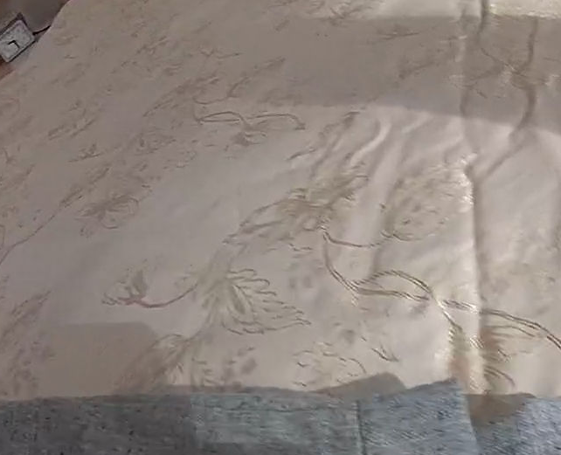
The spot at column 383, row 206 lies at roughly 0.376 meters from the camera.
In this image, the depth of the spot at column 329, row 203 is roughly 0.403 meters.
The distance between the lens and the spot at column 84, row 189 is 0.626 meters.
